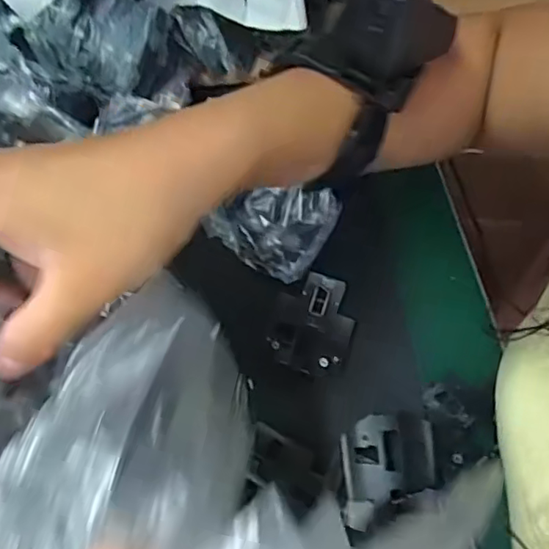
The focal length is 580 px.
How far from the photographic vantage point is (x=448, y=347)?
36.4 cm

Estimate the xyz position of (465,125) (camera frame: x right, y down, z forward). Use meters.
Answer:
(0.111, -0.084, 0.337)

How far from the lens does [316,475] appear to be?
326 millimetres

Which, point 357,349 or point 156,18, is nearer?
point 357,349

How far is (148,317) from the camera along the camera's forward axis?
0.711 feet

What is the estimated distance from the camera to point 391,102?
0.267 metres

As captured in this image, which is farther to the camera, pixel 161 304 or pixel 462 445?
pixel 462 445

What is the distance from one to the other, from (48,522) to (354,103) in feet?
0.692

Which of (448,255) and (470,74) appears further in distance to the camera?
(448,255)

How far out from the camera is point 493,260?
2.743 feet

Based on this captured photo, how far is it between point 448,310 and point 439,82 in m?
0.147

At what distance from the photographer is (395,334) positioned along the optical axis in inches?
14.56

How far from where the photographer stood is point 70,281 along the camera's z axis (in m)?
0.212

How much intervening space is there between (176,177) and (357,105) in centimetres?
9.7

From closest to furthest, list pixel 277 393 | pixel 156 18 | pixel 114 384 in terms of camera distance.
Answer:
pixel 114 384 < pixel 277 393 < pixel 156 18

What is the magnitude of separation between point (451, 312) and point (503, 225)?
47.7 centimetres

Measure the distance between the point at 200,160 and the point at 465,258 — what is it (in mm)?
243

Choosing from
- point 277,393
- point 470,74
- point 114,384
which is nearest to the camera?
point 114,384

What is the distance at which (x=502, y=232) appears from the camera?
809 mm

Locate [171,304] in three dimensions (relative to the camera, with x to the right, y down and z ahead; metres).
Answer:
(-0.039, 0.012, 0.224)

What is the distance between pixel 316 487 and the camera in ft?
1.043

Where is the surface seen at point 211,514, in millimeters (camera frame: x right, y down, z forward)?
(-22, 86, 202)

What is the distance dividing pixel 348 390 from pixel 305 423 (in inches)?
1.33
